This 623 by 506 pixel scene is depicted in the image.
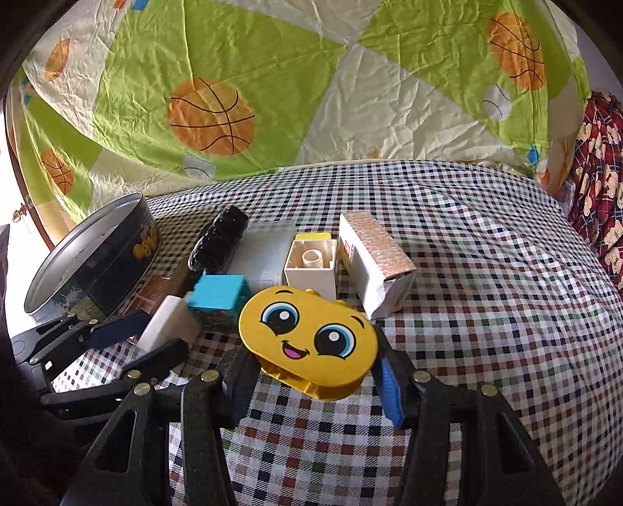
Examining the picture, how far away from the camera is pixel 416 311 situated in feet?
0.532

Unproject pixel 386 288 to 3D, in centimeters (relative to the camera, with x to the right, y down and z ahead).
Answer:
(4.4, 1.3, 14.1)

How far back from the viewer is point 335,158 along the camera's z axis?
38.2 centimetres

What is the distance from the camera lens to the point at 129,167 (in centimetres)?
37.3

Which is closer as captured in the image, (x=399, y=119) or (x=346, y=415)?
(x=346, y=415)

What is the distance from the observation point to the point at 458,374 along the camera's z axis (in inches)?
4.75

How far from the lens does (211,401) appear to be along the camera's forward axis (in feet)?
0.217

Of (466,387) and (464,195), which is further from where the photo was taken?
(464,195)

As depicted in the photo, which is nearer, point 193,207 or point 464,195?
point 464,195

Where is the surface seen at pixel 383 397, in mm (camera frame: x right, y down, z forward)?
(27, 51, 82)

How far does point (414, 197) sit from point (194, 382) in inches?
11.98

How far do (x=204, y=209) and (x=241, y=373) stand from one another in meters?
0.321

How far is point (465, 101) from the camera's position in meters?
0.257

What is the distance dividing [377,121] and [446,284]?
0.285 meters

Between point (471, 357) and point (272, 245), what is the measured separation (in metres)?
0.181

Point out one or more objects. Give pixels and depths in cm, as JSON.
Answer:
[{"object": "checked cloth", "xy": [487, 311], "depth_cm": 14.8}, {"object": "yellow smiley block", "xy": [308, 343], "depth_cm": 9.5}]

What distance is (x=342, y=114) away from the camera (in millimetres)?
317

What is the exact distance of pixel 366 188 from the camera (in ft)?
1.005
